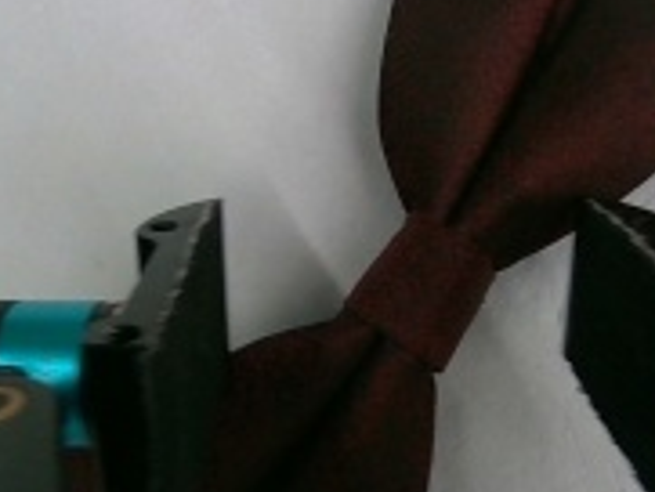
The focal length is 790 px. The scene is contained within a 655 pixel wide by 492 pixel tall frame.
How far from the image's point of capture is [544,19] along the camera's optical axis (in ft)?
0.32

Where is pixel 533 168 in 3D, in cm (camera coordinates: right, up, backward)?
(2.4, 0.9, -9.3)

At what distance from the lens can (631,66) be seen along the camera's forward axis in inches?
3.63

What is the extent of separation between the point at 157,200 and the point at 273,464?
49mm

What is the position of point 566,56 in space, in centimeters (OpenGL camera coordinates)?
(2.9, 2.3, -9.6)

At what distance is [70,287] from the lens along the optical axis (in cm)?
12.5

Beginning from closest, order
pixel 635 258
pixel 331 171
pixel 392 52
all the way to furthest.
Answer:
pixel 635 258 < pixel 392 52 < pixel 331 171

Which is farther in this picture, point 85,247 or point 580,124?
point 85,247

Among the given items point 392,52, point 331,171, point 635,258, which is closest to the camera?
point 635,258

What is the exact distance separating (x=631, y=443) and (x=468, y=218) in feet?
0.10

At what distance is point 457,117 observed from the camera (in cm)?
9.6

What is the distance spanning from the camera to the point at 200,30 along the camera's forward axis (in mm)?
128

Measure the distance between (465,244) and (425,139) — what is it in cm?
1.4

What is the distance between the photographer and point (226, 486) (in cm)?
9.8

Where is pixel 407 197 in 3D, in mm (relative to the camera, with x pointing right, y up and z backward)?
(10, 6, -100)

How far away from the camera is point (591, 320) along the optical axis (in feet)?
0.30

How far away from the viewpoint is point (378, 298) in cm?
9.5

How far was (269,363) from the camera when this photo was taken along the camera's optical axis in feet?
0.32

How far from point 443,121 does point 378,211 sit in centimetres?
2.9

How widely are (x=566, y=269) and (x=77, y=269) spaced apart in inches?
2.99

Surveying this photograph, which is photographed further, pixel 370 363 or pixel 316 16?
pixel 316 16

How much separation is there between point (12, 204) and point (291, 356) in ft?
0.19

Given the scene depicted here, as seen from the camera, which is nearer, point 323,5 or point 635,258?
point 635,258
